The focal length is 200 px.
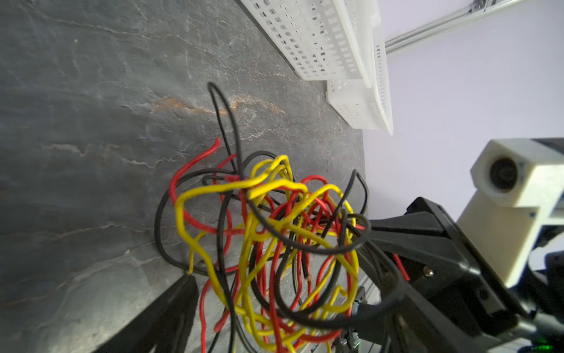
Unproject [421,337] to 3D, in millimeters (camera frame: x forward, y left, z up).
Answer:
(69, -47, -53)

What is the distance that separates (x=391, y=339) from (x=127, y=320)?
0.143 meters

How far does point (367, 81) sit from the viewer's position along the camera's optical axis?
275 mm

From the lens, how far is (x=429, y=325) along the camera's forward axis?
0.212ft

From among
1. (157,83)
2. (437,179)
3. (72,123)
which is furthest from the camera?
(437,179)

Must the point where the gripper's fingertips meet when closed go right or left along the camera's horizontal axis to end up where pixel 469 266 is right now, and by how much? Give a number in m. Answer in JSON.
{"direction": "right", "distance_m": 0.120}

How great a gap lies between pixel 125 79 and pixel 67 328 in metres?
0.131

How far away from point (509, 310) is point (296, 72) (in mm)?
325

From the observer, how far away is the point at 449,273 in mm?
131

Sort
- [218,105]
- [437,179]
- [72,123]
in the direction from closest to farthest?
[72,123]
[218,105]
[437,179]

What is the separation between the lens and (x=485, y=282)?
12.8cm

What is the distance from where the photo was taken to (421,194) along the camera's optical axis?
646mm

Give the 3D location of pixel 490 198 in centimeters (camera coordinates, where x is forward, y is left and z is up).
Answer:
(13.1, -13.5, -1.5)

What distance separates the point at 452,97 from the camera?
2.084 feet

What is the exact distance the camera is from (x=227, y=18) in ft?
0.684

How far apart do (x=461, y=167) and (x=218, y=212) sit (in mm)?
732

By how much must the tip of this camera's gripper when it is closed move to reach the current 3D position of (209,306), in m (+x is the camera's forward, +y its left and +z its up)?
(0.067, 0.061, -0.050)

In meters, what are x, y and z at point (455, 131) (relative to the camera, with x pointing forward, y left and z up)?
(0.621, -0.531, 0.125)

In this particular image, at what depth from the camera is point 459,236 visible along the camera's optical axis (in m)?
0.153

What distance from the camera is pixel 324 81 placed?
434 millimetres

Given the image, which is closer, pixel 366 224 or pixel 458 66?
pixel 366 224

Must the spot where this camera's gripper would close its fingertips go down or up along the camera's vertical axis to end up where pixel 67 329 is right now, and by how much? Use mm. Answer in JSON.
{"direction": "down", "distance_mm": 21}

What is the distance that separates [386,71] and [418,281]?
58.2 centimetres

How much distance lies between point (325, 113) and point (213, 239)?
338mm

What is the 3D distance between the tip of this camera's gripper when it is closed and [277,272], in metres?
0.008

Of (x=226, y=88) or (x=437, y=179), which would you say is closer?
(x=226, y=88)
